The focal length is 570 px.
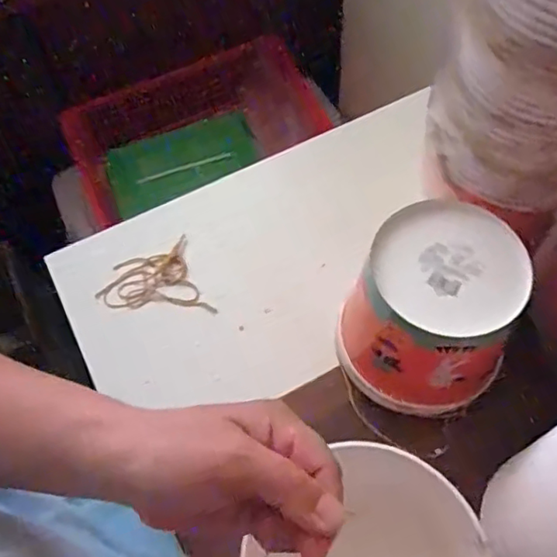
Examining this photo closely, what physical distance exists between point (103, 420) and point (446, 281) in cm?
30.7

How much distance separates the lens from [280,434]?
27.3 cm

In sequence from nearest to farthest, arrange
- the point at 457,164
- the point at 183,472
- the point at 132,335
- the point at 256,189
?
the point at 183,472 < the point at 457,164 < the point at 132,335 < the point at 256,189

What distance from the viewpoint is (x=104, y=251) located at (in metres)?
0.669

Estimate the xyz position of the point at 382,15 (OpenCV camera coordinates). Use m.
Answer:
(0.247, -0.626, 1.366)

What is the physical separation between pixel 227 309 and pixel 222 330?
1.01 inches

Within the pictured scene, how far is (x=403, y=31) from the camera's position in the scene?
4.529 feet

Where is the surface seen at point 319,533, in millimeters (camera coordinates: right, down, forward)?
(18, 113, 253)

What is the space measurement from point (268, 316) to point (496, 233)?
0.253m

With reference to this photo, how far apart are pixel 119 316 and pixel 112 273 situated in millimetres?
52

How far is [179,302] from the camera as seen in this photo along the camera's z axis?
25.14 inches

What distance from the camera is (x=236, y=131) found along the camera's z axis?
1.062 metres

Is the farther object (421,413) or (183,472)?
(421,413)

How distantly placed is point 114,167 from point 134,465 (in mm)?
895

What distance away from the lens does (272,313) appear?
0.627 metres

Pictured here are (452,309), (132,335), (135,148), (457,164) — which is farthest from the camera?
(135,148)

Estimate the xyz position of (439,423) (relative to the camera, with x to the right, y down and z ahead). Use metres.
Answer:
(0.157, 0.142, 0.561)

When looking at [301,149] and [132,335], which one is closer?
[132,335]

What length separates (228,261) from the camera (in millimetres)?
667

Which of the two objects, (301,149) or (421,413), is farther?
(301,149)

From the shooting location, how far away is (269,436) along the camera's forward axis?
26.9 cm

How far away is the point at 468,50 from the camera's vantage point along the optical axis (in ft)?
1.575

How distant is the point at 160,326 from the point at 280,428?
375 mm
